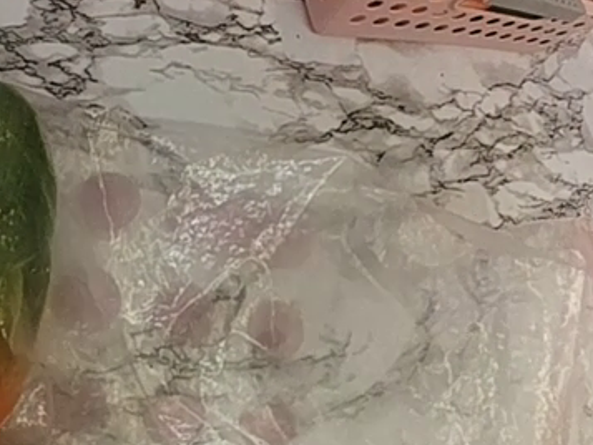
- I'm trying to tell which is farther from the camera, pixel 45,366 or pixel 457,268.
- Pixel 457,268
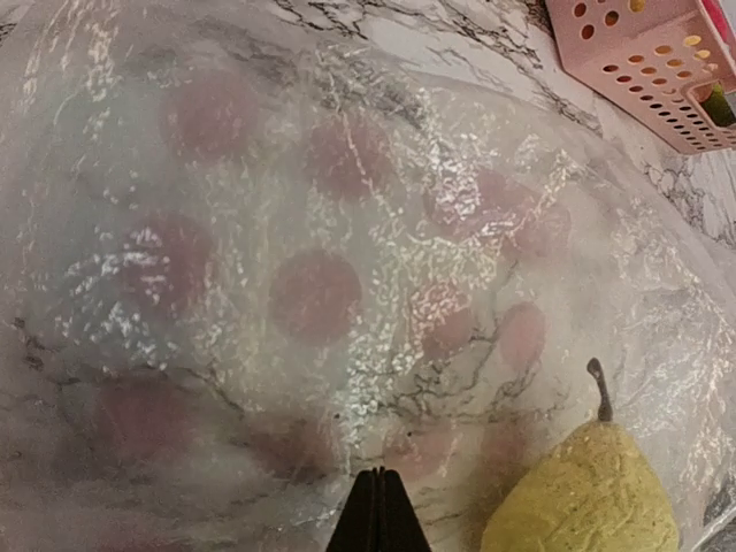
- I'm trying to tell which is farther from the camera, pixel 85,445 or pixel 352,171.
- Pixel 352,171
